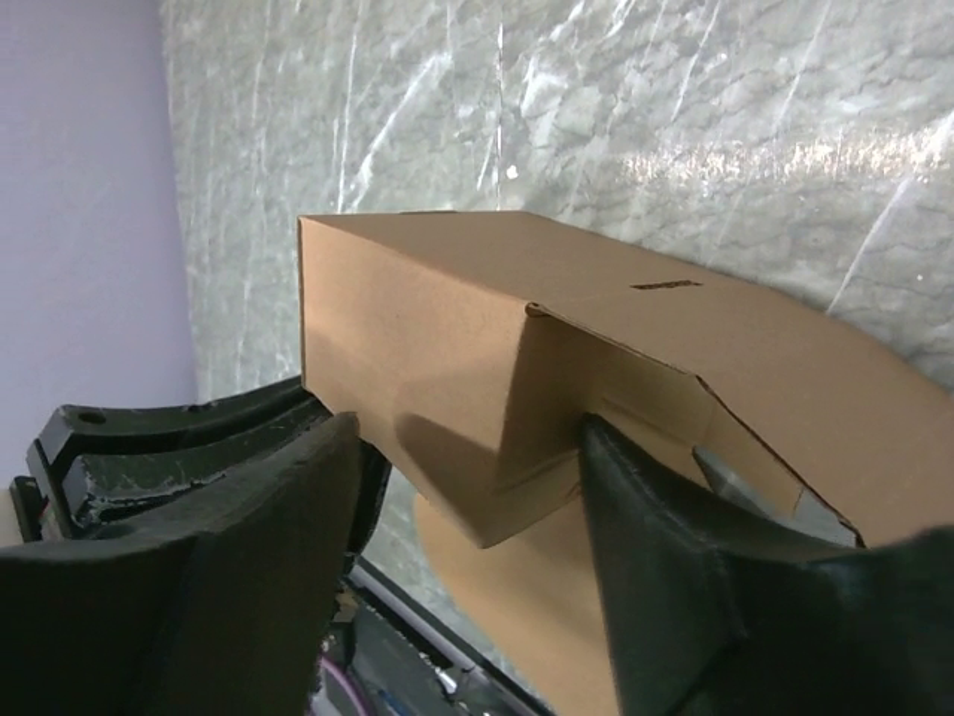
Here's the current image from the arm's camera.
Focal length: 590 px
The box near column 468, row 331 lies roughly 3 centimetres from the fingertips.
